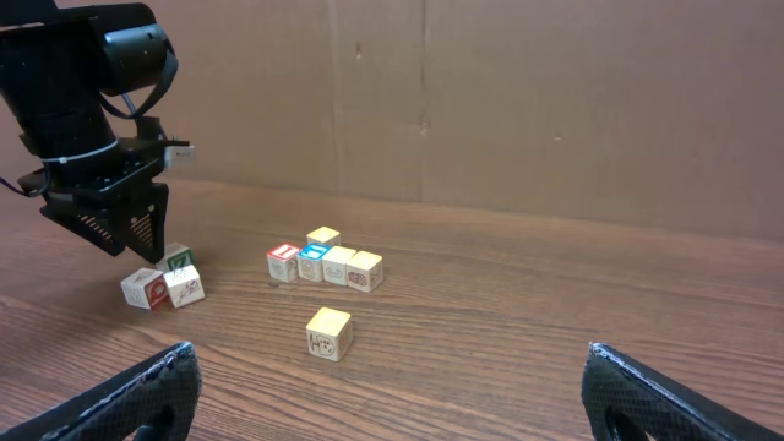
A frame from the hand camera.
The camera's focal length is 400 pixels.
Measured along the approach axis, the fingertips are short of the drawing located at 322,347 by 0.193m.
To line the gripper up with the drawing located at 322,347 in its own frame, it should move 0.058m left and 0.171m down.
